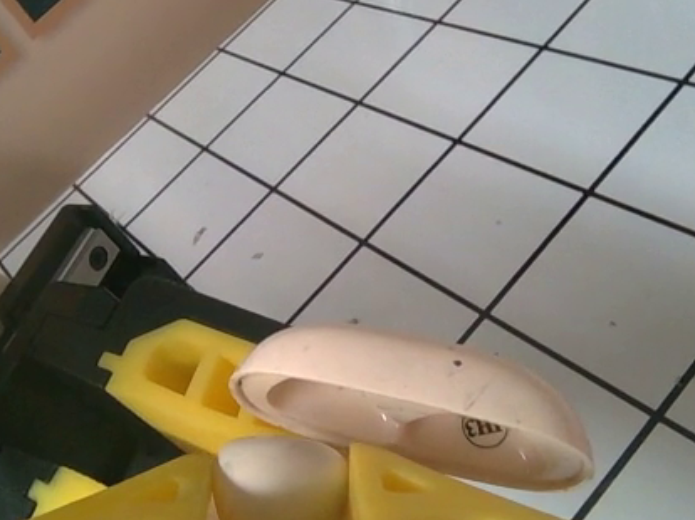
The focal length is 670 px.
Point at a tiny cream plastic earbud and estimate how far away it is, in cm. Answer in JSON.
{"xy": [281, 485], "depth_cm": 8.2}
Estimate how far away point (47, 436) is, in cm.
13.3
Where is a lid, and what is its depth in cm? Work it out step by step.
Pixel: (459, 410)
Edges: (248, 358), (588, 443)
Span in the image = √((588 - 248)² + (443 - 358)²) = 350 px
True span ≈ 4.9 cm
Depth = focal length · true span / span in the image = 670 · 4.9 / 350 = 9.4 cm
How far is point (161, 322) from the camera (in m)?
0.132
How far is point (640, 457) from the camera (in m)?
0.304
